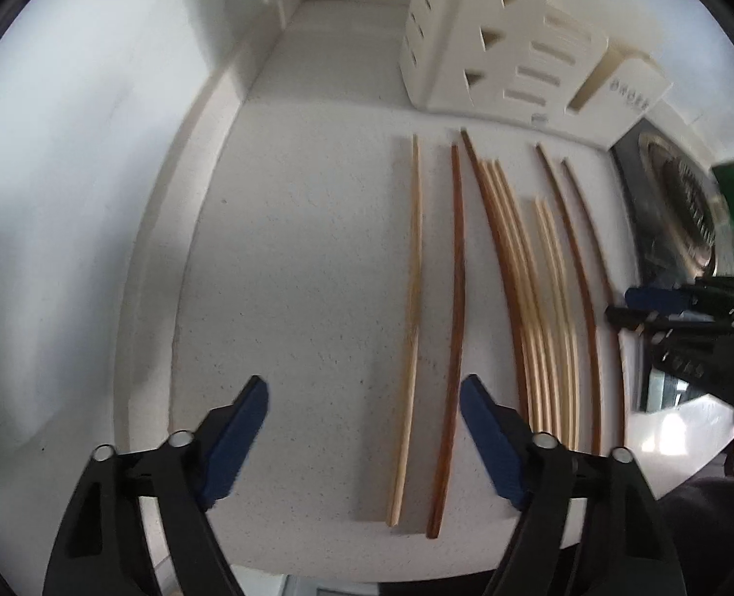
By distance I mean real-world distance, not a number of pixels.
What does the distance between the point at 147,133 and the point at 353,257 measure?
0.499ft

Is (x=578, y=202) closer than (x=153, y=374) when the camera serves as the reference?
No

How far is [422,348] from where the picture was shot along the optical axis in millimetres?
164

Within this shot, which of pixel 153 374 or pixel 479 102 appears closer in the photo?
pixel 153 374

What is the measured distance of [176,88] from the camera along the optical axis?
0.134 metres

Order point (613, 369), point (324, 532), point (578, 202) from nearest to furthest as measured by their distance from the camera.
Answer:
point (324, 532)
point (613, 369)
point (578, 202)

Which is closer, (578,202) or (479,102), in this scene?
(479,102)

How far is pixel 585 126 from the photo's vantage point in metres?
0.182

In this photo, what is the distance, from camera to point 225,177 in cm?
18.0

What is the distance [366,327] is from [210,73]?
228 millimetres

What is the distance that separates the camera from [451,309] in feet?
0.558

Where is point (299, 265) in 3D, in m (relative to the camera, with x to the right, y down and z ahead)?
(-0.038, -0.019, 0.170)

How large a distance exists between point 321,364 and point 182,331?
0.088 metres

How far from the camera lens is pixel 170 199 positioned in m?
0.151

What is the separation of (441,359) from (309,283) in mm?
86

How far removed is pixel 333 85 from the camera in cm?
20.4

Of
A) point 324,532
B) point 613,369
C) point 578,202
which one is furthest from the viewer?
point 578,202

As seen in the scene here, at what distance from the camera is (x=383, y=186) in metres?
0.184

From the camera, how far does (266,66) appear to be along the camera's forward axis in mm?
208

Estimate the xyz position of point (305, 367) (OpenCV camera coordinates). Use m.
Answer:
(-0.033, 0.037, 0.158)

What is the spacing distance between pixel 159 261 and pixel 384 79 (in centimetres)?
22.4

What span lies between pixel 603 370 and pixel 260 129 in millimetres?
309

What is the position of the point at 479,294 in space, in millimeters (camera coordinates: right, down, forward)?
(68, -2, 173)
